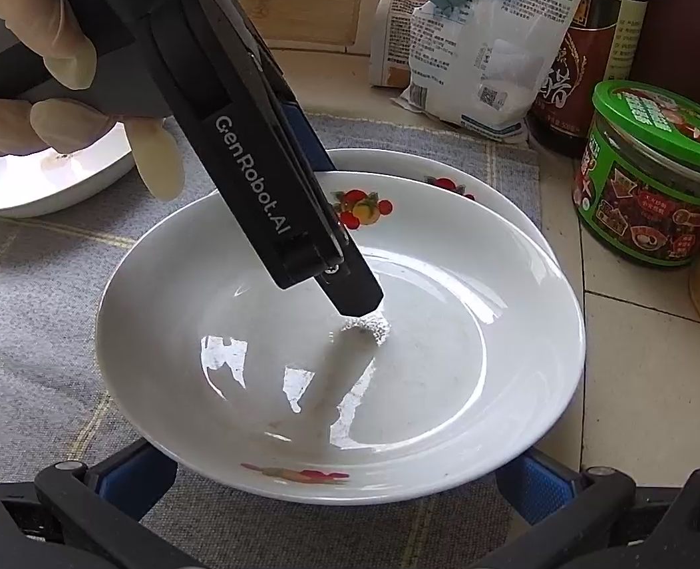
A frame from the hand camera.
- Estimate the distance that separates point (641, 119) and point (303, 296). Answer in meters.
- around 0.201 metres
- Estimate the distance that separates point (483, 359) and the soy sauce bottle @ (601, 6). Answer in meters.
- around 0.244 metres
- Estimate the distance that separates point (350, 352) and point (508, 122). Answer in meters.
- around 0.227 metres
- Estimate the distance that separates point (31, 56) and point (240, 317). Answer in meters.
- around 0.117 metres
